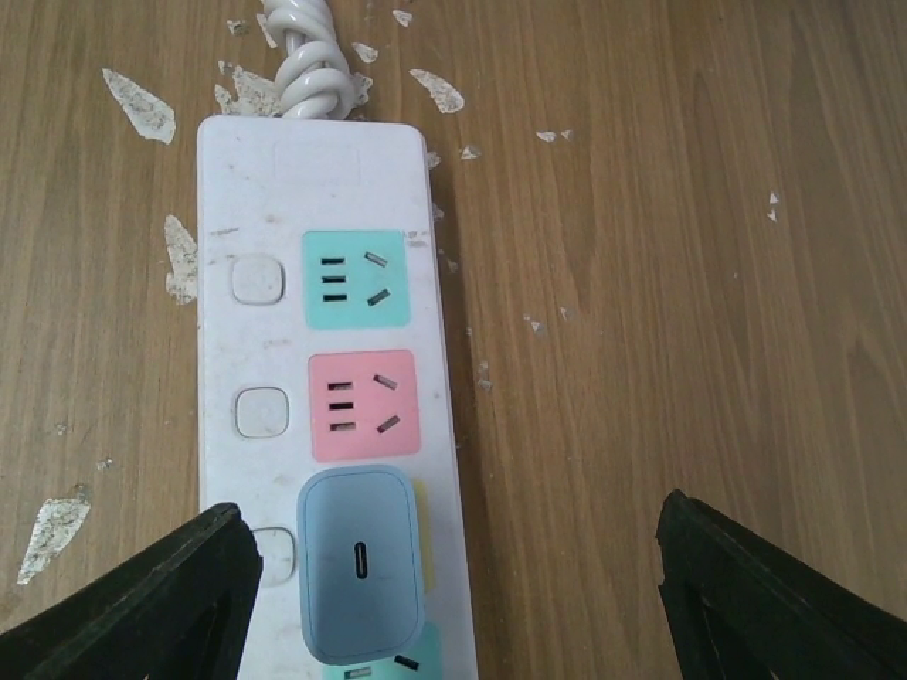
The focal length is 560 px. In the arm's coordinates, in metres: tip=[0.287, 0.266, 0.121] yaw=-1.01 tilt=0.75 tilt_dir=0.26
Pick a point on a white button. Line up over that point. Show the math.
White button: at (255, 278)
Where the gripper would land: (416, 520)
Error right in the picture ≈ -0.045 m
Error up in the picture ≈ 0.072 m
Picture right, in the arm's axes = (cos(yaw), sin(yaw)) = (cos(-1.01), sin(-1.01)) = (0.532, -0.847)
Picture up, in the arm's axes = (-sin(yaw), cos(yaw)) = (0.847, 0.532)
Move = error right × picture right + error up × picture up = -0.045 × (0.532, -0.847) + 0.072 × (0.847, 0.532) = (0.037, 0.076) m
Target = tip + move = (0.287, 0.266) + (0.037, 0.076) = (0.324, 0.342) m
Length of the move = √(0.037² + 0.076²) = 0.085 m
Lined up before the move (within 0.02 m)? 0.085 ≥ 0.02, so no
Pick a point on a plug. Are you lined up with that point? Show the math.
Plug: at (366, 567)
Where the gripper would land: (416, 520)
Error right in the picture ≈ -0.011 m
Error up in the picture ≈ -0.010 m
Picture right, in the arm's axes = (cos(yaw), sin(yaw)) = (cos(-1.01), sin(-1.01)) = (0.532, -0.847)
Picture up, in the arm's axes = (-sin(yaw), cos(yaw)) = (0.847, 0.532)
Move = error right × picture right + error up × picture up = -0.011 × (0.532, -0.847) + (-0.010) × (0.847, 0.532) = (-0.014, 0.004) m
Target = tip + move = (0.287, 0.266) + (-0.014, 0.004) = (0.273, 0.270) m
Length of the move = √((-0.014)² + 0.004²) = 0.015 m
Lined up (within 0.02 m)? 0.015 < 0.02, so yes
